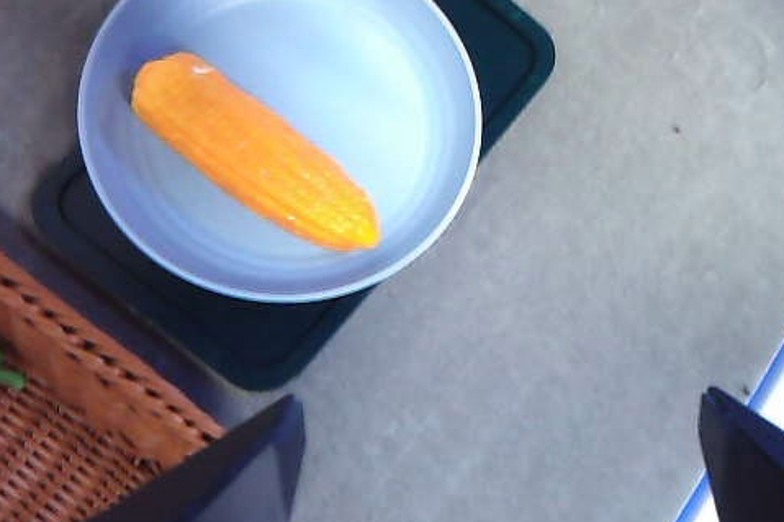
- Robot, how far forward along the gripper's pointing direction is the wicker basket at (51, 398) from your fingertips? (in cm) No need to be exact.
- approximately 20 centimetres
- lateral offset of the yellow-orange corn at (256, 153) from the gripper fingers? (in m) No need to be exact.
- 0.12 metres left
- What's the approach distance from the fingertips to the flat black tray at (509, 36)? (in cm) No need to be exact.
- approximately 37 centimetres
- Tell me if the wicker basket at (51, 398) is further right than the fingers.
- no
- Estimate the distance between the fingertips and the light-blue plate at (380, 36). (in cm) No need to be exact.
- approximately 36 centimetres
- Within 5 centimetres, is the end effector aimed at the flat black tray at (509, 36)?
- yes
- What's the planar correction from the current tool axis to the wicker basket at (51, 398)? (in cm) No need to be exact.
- 22 centimetres left, 13 centimetres down
